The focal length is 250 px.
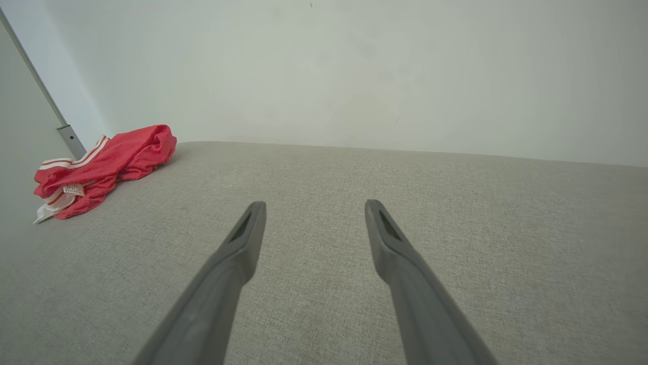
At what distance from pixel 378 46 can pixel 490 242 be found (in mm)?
451

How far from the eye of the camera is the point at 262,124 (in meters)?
0.694

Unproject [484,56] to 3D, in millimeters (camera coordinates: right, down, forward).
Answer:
(296, -266, 443)

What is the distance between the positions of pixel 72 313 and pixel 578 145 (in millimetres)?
803

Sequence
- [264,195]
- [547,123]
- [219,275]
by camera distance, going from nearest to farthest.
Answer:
1. [219,275]
2. [264,195]
3. [547,123]

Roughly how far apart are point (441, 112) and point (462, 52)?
4.39 inches

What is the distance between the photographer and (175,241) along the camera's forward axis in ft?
0.879

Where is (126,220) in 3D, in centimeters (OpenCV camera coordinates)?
(-25.9, 2.7, 31.4)

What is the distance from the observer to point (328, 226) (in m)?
0.254

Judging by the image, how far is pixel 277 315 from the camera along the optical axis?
0.618 ft

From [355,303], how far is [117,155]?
479mm

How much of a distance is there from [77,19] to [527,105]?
1.274 metres

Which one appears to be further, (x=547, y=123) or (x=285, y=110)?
(x=285, y=110)

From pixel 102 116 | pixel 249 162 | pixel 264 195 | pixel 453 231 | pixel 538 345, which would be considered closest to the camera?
pixel 538 345

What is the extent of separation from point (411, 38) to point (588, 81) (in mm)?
321

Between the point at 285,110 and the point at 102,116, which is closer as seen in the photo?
the point at 285,110

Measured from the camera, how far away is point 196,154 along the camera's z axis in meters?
0.487

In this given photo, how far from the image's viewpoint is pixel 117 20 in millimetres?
680

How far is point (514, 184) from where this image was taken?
0.285 metres

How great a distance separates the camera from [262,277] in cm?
21.6

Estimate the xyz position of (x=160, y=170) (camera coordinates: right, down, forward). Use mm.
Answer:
(-296, -53, 439)

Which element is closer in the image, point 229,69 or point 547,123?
point 547,123

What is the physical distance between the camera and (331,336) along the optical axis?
0.563 feet
